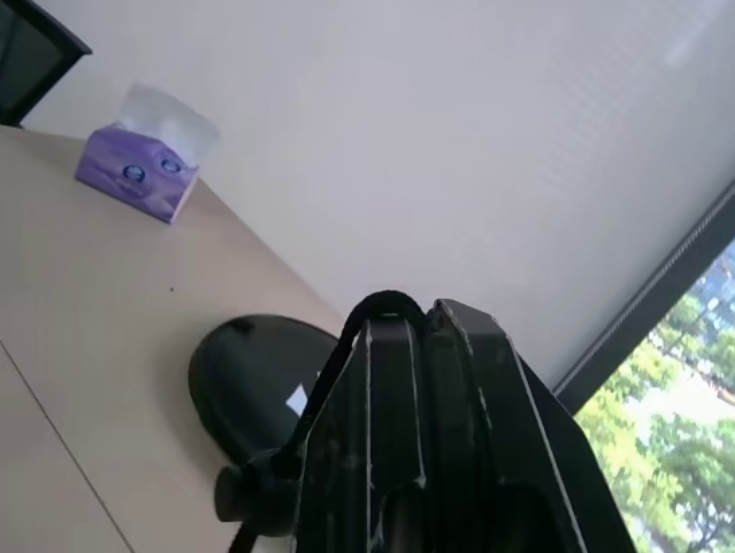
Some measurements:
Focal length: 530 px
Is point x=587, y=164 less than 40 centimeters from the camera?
No
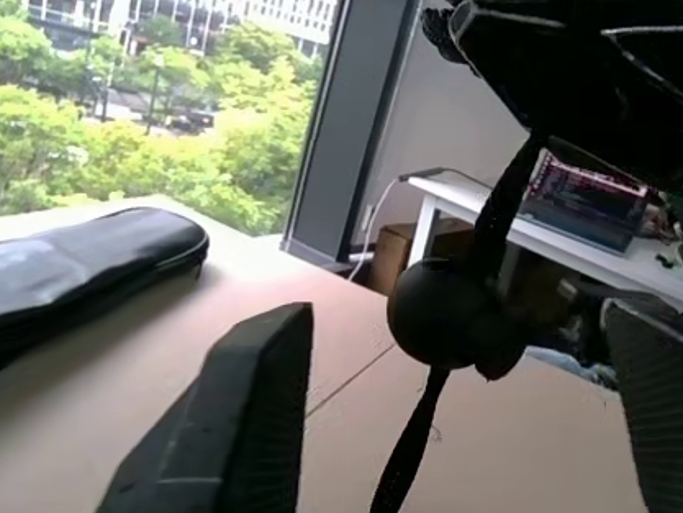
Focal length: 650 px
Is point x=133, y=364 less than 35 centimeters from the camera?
No
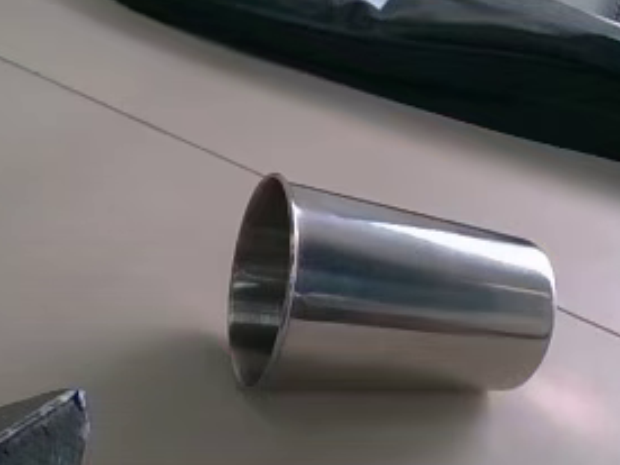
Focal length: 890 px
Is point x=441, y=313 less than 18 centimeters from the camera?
No
